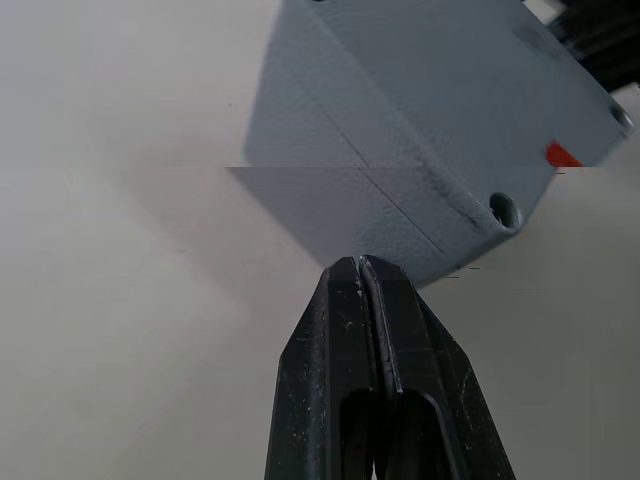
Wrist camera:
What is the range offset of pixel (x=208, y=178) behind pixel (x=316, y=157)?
Pixel (x=208, y=178) is 2.9 centimeters farther back.
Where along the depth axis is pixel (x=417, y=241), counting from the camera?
The camera is 8.6 centimeters from pixel (x=417, y=241).
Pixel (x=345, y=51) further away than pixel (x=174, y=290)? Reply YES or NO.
NO
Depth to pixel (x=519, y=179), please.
8.4 centimeters from the camera.
